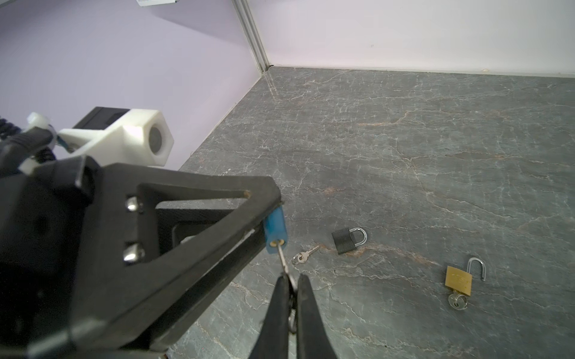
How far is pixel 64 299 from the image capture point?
0.063 meters

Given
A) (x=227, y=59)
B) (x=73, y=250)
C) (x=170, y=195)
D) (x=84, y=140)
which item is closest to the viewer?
(x=73, y=250)

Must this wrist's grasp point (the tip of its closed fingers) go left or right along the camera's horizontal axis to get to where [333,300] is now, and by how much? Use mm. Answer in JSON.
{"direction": "right", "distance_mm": 61}

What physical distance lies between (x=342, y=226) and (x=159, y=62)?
0.569 m

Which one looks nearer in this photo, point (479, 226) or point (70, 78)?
point (479, 226)

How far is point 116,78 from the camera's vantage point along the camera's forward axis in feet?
1.480

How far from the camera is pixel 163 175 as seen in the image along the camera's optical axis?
98mm

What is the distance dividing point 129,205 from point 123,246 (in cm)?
1.7

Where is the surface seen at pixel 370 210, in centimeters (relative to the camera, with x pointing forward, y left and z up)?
(33.6, -13.3, -5.9)

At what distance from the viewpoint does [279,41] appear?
676 millimetres

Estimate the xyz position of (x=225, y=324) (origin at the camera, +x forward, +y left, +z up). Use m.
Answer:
(0.307, 0.099, -0.217)

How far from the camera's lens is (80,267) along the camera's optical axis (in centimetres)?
6.7

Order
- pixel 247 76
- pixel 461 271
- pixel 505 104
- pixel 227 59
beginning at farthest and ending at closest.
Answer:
1. pixel 247 76
2. pixel 227 59
3. pixel 505 104
4. pixel 461 271

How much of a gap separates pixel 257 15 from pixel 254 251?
0.758 m

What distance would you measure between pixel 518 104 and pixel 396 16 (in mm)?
298

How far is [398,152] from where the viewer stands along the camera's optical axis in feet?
1.249

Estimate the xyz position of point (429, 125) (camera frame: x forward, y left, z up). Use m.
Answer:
(0.393, -0.271, 0.087)

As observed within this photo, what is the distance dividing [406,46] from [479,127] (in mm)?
256

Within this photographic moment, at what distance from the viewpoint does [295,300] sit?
0.255ft

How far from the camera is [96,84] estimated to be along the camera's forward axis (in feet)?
1.397

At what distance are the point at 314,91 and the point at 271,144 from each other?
0.202 metres

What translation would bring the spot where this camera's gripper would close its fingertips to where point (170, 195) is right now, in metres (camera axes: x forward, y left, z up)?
(0.006, 0.059, 0.040)

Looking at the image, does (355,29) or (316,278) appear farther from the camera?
(355,29)

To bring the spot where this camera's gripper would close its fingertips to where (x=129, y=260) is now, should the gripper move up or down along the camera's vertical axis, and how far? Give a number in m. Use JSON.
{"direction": "up", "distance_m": 0.021}

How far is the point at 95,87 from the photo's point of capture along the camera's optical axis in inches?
16.81

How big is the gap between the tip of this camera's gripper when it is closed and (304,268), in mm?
242

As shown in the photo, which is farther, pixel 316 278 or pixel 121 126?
pixel 316 278
